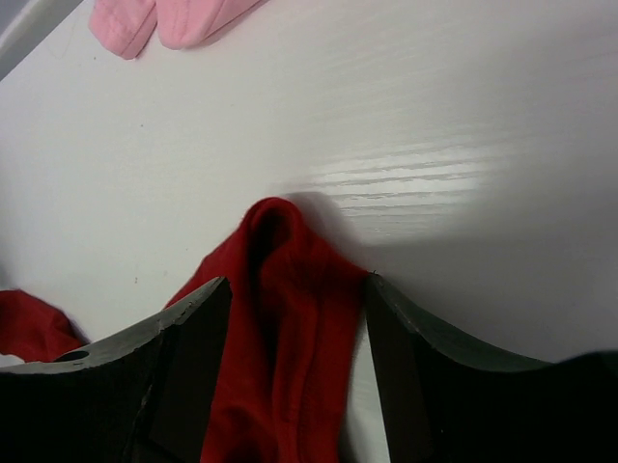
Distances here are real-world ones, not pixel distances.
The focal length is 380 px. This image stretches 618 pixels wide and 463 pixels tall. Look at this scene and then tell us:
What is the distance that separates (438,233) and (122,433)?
10.6cm

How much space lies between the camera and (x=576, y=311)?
4.27 inches

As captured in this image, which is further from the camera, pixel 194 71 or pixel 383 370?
pixel 194 71

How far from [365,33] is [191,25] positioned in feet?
0.29

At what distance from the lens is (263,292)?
0.562 ft

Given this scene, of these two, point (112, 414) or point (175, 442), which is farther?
point (175, 442)

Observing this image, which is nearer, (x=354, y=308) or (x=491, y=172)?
(x=491, y=172)

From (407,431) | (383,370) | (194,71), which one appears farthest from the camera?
(194,71)

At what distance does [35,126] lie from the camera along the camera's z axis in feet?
1.14

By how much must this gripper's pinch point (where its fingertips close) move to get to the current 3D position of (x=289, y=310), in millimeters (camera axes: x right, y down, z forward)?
(-4, 14, 19)

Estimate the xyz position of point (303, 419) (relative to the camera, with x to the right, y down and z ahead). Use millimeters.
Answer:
(-3, 85, 174)

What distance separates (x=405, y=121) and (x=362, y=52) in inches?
1.16

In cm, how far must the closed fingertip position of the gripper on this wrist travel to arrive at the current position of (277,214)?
3.2

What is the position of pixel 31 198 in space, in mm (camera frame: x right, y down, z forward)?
(-294, -38, 397)

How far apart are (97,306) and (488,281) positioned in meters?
0.34

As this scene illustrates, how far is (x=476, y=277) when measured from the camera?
12.5 centimetres

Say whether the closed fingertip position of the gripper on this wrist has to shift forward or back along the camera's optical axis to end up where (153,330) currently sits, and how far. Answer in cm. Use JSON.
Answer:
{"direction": "back", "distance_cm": 5.8}

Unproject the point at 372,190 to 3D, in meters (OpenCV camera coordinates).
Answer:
(0.023, -0.016, 0.143)

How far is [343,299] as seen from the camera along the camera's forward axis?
0.16 m

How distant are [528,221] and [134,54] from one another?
219 millimetres

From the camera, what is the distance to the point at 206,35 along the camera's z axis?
17.0cm

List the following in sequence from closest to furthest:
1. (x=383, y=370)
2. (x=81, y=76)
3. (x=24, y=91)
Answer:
(x=383, y=370) < (x=81, y=76) < (x=24, y=91)

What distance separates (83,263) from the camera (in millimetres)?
342

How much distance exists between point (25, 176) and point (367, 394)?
1.367 ft

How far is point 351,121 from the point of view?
0.14 metres

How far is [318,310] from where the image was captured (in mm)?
162

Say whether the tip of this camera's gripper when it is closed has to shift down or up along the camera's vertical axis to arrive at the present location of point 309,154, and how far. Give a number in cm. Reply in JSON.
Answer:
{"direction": "up", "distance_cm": 5.2}
